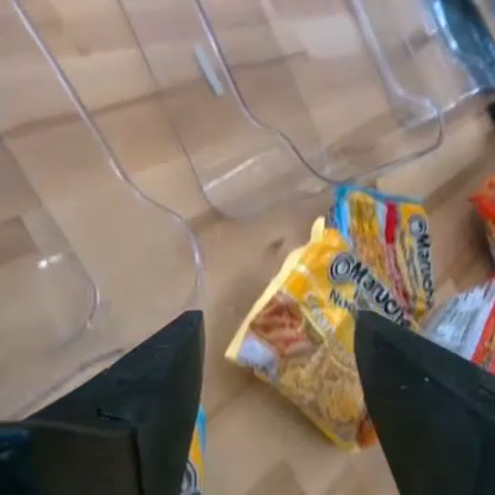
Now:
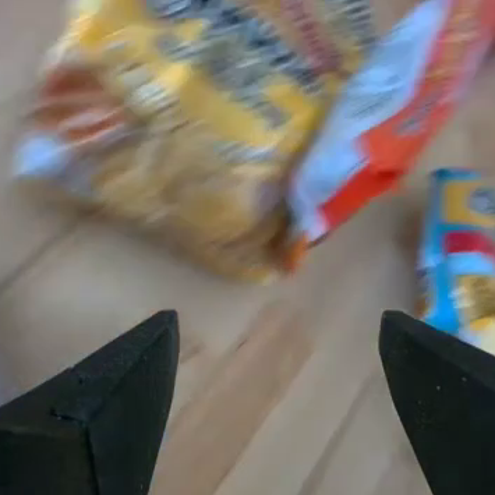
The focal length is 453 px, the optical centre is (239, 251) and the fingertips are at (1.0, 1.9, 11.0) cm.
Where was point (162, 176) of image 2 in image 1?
[318, 374]
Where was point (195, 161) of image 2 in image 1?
[333, 367]
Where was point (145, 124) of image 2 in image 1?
[318, 343]
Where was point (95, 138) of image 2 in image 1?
[290, 346]
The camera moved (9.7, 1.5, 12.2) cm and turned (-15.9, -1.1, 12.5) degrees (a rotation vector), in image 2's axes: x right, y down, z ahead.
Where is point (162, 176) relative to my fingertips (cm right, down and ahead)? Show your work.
Match in image 1: (318, 374)
Lens distortion: small
Corrected for the turn = (318, 374) rotated by (15.9, 1.1, -12.5) degrees = (335, 226)
Shift in x = 335 - 162 = 173 px
Pixels from centre = 335 - 239 = 96 px
Depth = (focal length · move right - pixels from centre · move ahead) / shift = (453 · 9.7 - 96 · 12.2) / 173 = (4394.1 - 1171.2) / 173 = 3222.9 / 173 = 18.6 cm
Right of the camera = (x - centre x) · depth / focal length = (162 - 239) · 18.6 / 453 = -3.2 cm
Down from the camera = (y - centre y) · depth / focal length = (176 - 251) · 18.6 / 453 = -3.1 cm
Offset = (right, down, depth) - fingertips = (-3.2, -3.1, 18.6) - (1.0, 1.9, 11.0) = (-4.2, -5.0, 7.6) cm
Between the fingers? no
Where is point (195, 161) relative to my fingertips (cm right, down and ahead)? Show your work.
Match in image 1: (333, 367)
Lens distortion: small
Corrected for the turn = (333, 367) rotated by (15.9, 1.1, -12.5) degrees = (349, 217)
Shift in x = 349 - 195 = 154 px
Pixels from centre = 349 - 239 = 110 px
Depth = (focal length · move right - pixels from centre · move ahead) / shift = (453 · 9.7 - 110 · 12.2) / 154 = (4394.1 - 1342) / 154 = 3052.1 / 154 = 19.8 cm
Right of the camera = (x - centre x) · depth / focal length = (195 - 239) · 19.8 / 453 = -1.9 cm
Down from the camera = (y - centre y) · depth / focal length = (161 - 251) · 19.8 / 453 = -3.9 cm
Offset = (right, down, depth) - fingertips = (-1.9, -3.9, 19.8) - (1.0, 1.9, 11.0) = (-2.9, -5.8, 8.8) cm
Between the fingers? no
